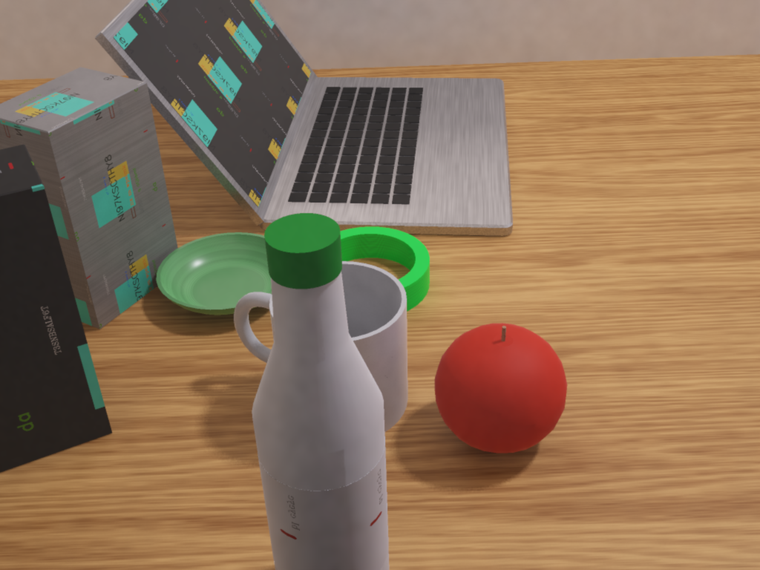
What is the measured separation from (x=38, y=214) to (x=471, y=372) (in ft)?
0.86

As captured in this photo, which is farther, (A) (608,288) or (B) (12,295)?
(A) (608,288)

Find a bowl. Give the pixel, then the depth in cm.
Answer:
(215, 272), 73.6 cm

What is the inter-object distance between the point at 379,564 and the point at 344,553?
3.2 centimetres

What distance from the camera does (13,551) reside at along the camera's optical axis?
1.687ft

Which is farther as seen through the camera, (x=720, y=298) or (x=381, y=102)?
(x=381, y=102)

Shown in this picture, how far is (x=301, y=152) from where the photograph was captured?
0.89 meters

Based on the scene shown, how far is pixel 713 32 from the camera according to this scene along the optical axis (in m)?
1.09

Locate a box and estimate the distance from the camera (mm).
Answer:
[98,183], 639 mm

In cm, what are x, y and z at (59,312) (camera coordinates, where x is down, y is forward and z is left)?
(1.6, 52.6, 19.0)

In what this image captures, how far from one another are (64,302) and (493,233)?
38.2cm

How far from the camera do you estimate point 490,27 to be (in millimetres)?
1079

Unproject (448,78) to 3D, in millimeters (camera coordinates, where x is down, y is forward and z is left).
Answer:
(-241, 1039, -80)

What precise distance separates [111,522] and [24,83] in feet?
2.42

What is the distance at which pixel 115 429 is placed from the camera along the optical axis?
23.38 inches

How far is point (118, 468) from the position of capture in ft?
1.85

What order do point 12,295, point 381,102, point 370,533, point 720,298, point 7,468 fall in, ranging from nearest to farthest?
1. point 370,533
2. point 12,295
3. point 7,468
4. point 720,298
5. point 381,102

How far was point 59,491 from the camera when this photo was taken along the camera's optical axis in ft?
1.81

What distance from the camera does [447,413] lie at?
54.3 cm
